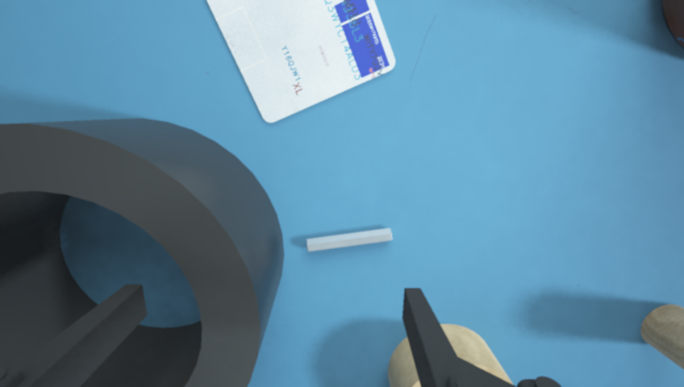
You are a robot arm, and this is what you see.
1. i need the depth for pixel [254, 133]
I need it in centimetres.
12.5
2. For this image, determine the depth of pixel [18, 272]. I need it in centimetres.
11.5
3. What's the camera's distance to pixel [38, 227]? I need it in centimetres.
12.0
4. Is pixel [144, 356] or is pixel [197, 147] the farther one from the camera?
pixel [144, 356]
